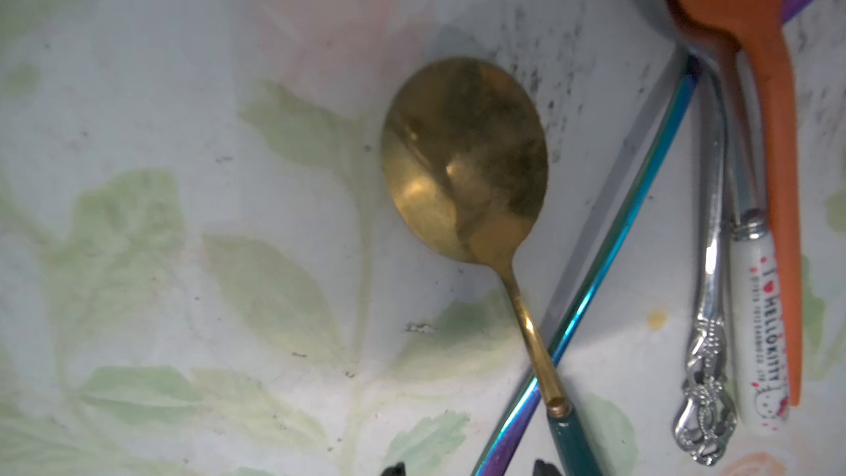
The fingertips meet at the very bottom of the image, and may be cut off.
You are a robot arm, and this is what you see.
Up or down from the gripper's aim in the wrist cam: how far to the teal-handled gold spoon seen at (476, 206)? Offset is 2.5 in up.
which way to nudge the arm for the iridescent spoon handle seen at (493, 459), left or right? For the iridescent spoon handle seen at (493, 459), it's right.
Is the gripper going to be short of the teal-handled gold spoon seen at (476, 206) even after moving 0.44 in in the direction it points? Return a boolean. True
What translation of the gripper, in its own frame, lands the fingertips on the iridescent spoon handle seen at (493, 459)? The fingertips will meet the iridescent spoon handle seen at (493, 459) after a gripper-frame move of 0.5 in right, 1.2 in down and 1.1 in forward.
